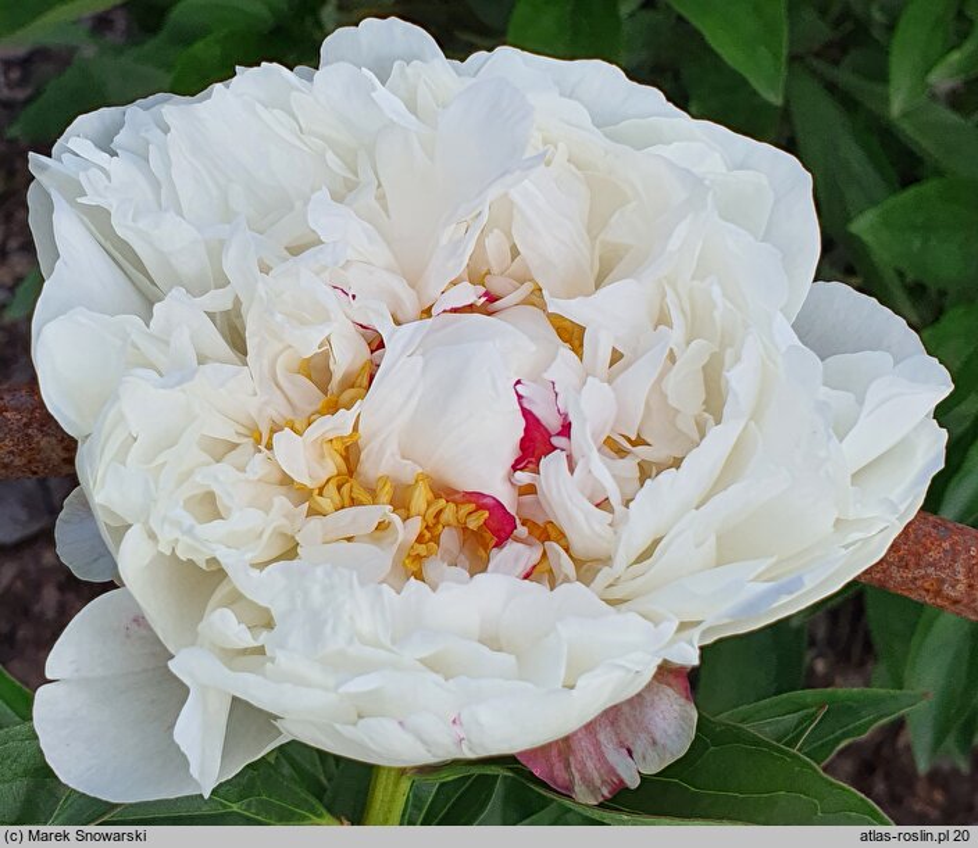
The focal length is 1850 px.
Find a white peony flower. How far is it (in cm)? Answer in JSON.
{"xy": [441, 415], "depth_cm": 31.4}
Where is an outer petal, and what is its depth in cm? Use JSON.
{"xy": [125, 711], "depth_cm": 31.3}
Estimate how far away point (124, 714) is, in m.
0.31
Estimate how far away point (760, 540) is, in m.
0.31
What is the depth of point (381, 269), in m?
0.33
